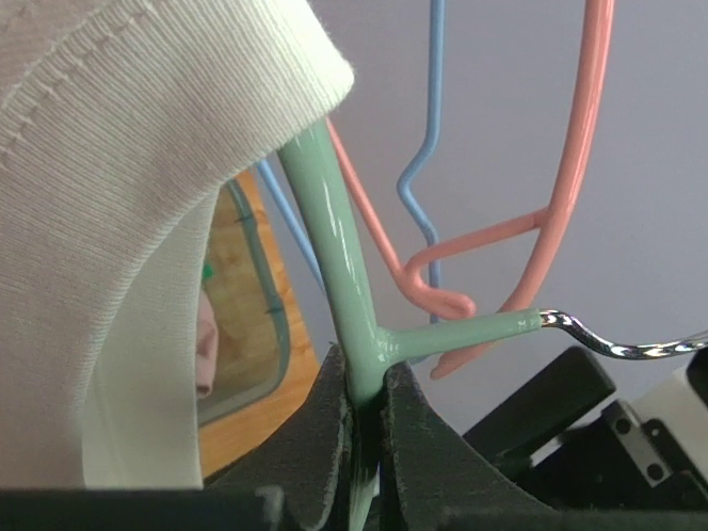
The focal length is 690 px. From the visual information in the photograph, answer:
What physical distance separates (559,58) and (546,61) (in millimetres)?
14

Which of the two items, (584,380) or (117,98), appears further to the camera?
(584,380)

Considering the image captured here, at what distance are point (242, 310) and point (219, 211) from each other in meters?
0.103

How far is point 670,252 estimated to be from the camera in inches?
29.00

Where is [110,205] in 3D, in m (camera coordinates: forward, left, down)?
(0.108, 0.038, -0.009)

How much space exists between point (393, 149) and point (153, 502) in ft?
2.776

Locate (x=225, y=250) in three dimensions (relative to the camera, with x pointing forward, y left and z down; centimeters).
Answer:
(70.4, 12.9, -1.5)

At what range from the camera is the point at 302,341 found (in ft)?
2.897

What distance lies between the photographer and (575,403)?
25.3 cm

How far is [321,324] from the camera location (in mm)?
913

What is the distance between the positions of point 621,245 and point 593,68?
62.3 centimetres

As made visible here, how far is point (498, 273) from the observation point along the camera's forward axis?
81.8 cm

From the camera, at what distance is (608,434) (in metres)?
0.262

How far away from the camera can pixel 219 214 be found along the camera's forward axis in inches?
27.80

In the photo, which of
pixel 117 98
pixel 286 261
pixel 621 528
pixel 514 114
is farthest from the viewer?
pixel 286 261

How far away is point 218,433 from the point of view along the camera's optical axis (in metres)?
0.692

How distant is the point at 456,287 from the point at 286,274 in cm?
22.0

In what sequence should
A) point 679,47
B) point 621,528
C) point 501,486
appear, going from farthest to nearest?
point 679,47 > point 501,486 > point 621,528

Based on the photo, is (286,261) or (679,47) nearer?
(679,47)

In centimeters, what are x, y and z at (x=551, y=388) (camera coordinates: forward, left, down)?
(25.9, -7.5, 4.7)

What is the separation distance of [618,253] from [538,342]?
0.137 metres

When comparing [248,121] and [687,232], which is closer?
[248,121]

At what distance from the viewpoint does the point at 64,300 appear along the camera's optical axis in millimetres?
114
